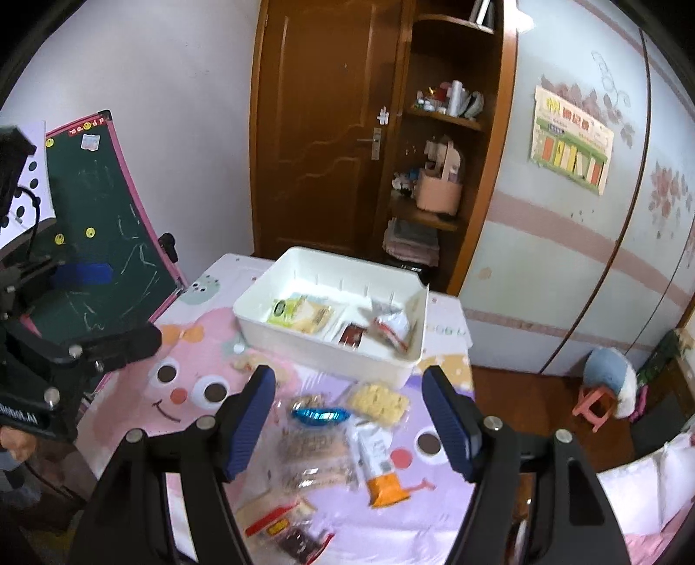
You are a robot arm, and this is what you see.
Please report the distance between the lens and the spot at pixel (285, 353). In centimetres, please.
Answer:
44
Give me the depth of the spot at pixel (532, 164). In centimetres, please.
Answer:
68
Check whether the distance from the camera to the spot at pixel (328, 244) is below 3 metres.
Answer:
Yes.
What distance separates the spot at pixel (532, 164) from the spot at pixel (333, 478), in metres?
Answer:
1.05
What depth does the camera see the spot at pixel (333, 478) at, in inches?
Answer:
10
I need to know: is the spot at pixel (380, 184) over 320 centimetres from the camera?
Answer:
No.
